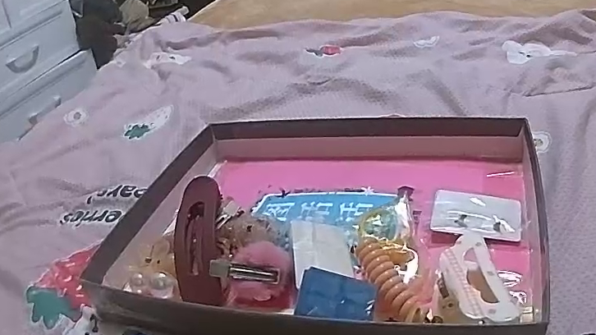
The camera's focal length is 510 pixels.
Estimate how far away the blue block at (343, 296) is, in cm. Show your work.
Actual span: about 4.3 cm
Edges: (298, 290), (374, 300)
Apparent span = sqrt((374 - 298)^2 + (300 - 290)^2) = 77 px
Distance = focal length * actual span / apparent span = 510 * 4.3 / 77 = 28.5 cm
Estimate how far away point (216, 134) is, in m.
0.484
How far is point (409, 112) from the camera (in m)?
0.502
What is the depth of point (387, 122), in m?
0.443
